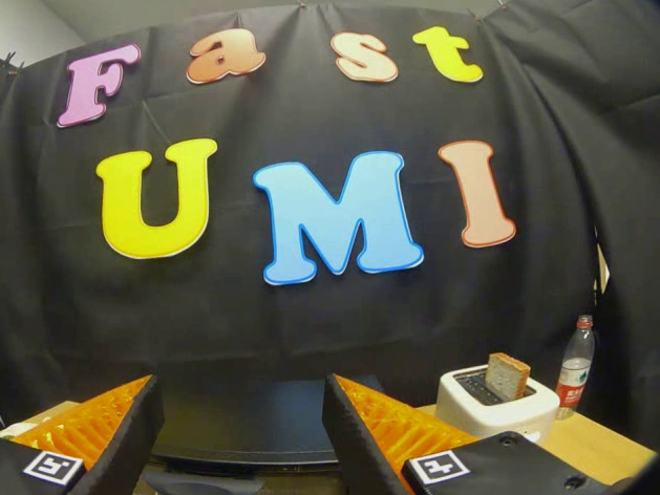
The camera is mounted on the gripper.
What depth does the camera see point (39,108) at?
About 76.7 centimeters
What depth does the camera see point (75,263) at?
About 67.9 centimeters
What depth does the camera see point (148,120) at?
About 77.7 centimeters
